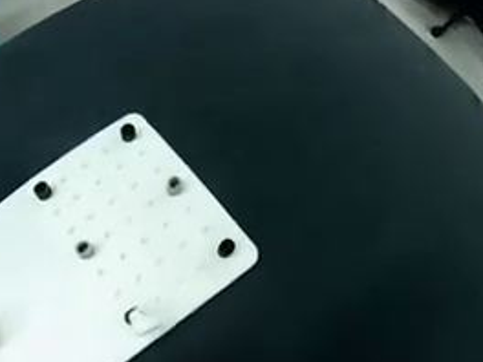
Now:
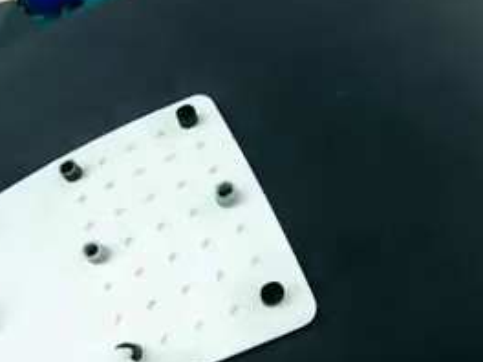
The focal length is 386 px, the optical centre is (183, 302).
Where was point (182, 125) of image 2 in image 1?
[125, 140]
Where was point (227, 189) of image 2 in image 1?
[175, 181]
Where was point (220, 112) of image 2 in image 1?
[150, 124]
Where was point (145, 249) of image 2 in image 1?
[121, 239]
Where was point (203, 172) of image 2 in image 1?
[151, 173]
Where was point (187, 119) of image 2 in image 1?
[129, 135]
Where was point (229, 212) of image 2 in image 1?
[177, 199]
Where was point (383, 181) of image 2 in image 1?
[280, 154]
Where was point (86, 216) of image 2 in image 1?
[66, 224]
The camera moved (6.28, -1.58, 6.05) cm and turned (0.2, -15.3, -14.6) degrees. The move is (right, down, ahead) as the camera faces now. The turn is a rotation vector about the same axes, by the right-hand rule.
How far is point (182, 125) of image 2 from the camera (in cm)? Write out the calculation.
Match in image 1: (125, 140)
Lens distortion: too large to triangulate
Depth ≈ 22.0 cm
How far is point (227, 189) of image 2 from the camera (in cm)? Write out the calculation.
Match in image 1: (175, 181)
Lens distortion: small
With the camera's turn undone = (175, 181) rotated by (-0.2, 15.3, 14.6) degrees = (311, 193)
Parallax in x = 311 − 227 = 84 px
Pixels from centre = 311 − 183 = 128 px
Depth = (focal length × move right − pixels from centre × move ahead) / parallax = (386 × 6.28 − 128 × 6.05) / 84 = (2424.08 − 774.4) / 84 = 1649.68 / 84 = 19.6 cm
